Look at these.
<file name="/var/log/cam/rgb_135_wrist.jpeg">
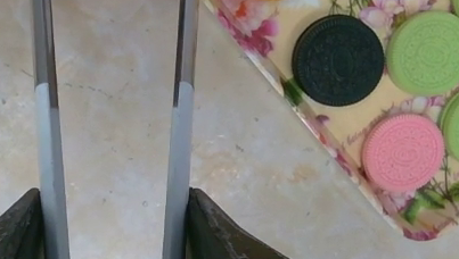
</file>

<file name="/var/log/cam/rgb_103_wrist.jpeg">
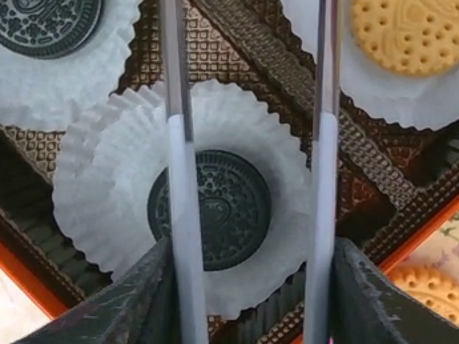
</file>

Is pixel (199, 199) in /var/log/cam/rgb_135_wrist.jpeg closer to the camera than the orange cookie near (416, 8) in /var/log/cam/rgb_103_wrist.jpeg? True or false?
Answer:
true
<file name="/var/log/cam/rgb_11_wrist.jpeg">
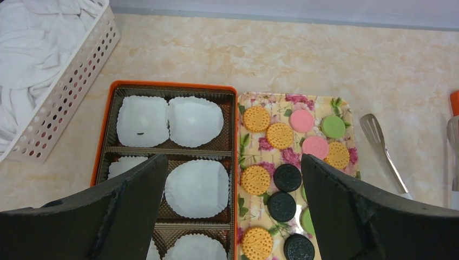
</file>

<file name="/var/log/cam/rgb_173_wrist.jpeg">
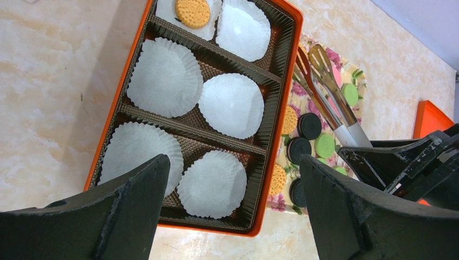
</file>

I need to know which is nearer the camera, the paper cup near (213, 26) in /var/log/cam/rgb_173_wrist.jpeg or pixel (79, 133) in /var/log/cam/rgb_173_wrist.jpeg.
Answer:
pixel (79, 133) in /var/log/cam/rgb_173_wrist.jpeg
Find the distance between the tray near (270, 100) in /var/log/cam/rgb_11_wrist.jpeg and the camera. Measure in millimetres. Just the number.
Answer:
436
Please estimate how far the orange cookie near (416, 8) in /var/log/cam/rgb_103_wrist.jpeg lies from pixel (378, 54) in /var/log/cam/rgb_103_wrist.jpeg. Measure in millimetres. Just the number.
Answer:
21
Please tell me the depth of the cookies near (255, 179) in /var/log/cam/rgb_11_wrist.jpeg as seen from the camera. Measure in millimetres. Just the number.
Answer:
379
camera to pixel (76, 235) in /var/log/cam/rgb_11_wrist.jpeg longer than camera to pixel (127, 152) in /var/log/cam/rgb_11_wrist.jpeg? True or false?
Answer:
false
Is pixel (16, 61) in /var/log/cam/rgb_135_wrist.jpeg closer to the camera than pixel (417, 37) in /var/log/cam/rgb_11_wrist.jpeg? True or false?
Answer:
true
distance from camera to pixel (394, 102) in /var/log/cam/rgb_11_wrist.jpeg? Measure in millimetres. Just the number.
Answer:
466
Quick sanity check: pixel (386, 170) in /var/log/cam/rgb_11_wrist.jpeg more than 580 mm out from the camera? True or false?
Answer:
false
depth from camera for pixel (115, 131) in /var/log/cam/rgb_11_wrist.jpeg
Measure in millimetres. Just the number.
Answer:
375
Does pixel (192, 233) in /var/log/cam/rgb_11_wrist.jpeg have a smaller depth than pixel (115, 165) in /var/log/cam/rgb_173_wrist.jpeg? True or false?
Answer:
false
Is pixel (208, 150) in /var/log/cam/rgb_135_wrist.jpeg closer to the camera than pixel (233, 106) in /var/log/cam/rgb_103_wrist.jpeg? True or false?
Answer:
false
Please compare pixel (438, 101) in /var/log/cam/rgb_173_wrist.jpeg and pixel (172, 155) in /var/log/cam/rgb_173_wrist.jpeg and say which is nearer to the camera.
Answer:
pixel (172, 155) in /var/log/cam/rgb_173_wrist.jpeg
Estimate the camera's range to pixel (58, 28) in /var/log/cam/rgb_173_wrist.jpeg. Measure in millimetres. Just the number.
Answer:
254
